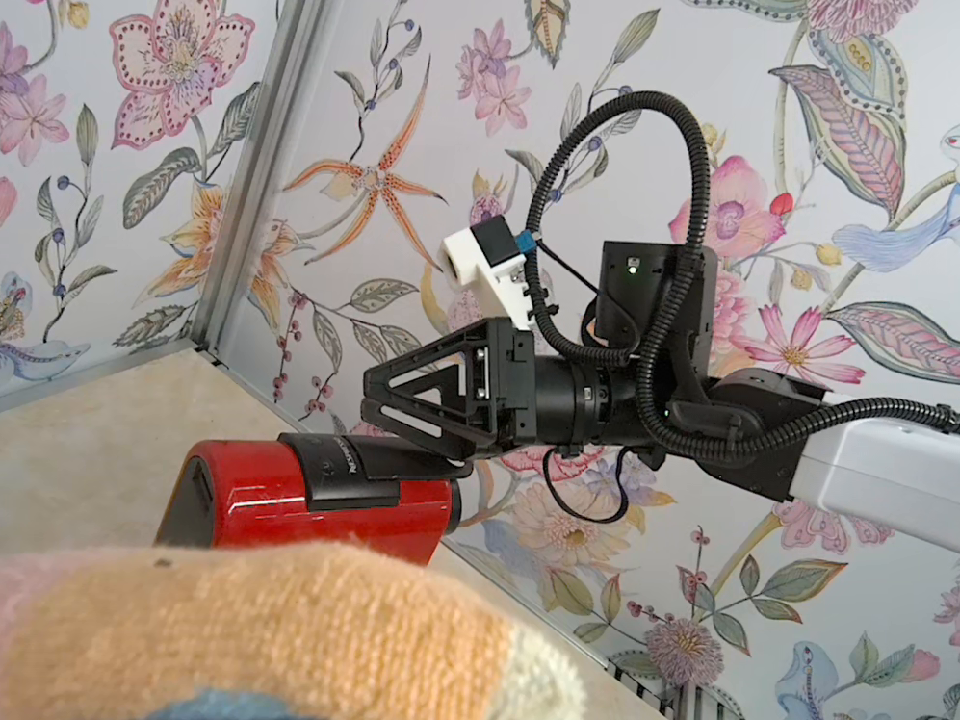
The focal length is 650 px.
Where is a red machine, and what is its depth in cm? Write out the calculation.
Pixel: (304, 486)
Edge pixels: (178, 484), (460, 504)
Apparent size = √((460 - 178)² + (504 - 484)²) = 283 px
True size ≈ 19.6 cm
Depth = focal length · true size / apparent size = 650 · 19.6 / 283 = 45.0 cm
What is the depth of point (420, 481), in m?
0.469
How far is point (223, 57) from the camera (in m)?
0.642
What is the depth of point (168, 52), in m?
0.582
